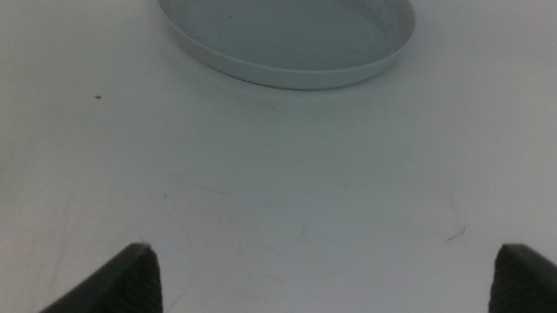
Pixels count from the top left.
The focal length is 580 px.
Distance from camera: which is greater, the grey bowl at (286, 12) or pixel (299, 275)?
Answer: the grey bowl at (286, 12)
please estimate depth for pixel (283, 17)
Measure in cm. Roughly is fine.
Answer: 43 centimeters
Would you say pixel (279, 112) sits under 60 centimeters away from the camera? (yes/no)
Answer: yes
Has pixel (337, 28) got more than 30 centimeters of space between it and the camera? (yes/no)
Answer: yes
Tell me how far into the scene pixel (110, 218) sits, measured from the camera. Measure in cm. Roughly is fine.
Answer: 27 centimeters
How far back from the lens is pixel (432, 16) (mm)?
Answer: 465 millimeters
